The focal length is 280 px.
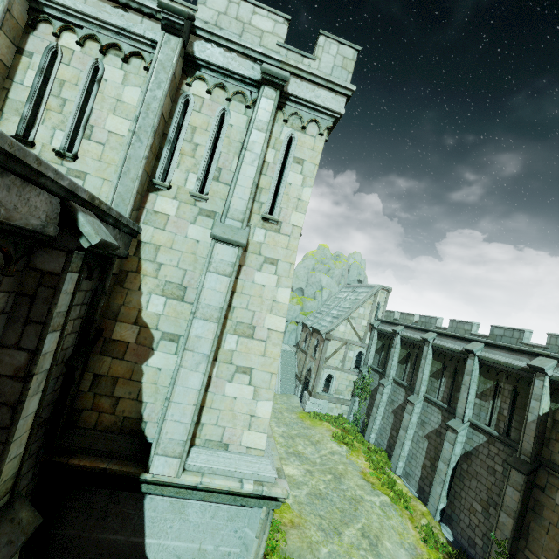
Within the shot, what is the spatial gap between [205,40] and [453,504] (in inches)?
893

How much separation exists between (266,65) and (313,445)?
2197cm

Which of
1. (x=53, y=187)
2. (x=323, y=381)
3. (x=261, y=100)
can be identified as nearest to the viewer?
(x=53, y=187)

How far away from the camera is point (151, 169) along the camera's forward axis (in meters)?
7.07

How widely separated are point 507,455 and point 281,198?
16.3 metres

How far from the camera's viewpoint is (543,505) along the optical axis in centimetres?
1155

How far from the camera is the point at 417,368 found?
20766mm

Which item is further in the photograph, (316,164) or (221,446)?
(316,164)

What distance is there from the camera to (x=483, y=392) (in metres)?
15.4

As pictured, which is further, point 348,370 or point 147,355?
point 348,370

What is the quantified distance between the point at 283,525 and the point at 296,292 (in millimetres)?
35016

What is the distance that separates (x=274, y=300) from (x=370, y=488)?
15332 millimetres

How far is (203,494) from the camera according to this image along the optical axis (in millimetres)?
6297

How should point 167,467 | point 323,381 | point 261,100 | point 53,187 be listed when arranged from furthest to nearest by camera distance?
point 323,381 → point 261,100 → point 167,467 → point 53,187

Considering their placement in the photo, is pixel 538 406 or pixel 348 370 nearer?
pixel 538 406

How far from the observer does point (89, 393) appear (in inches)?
251

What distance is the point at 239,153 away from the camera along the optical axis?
7.52 m

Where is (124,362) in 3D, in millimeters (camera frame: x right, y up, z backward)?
(-3653, -1965, -6586)

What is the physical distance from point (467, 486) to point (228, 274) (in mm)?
17377

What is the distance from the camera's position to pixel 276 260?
7555mm

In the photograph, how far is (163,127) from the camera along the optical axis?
7113mm

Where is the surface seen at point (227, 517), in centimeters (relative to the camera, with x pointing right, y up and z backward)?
(-123, -562, -660)

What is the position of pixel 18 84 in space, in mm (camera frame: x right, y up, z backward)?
(-6184, 4630, -6629)
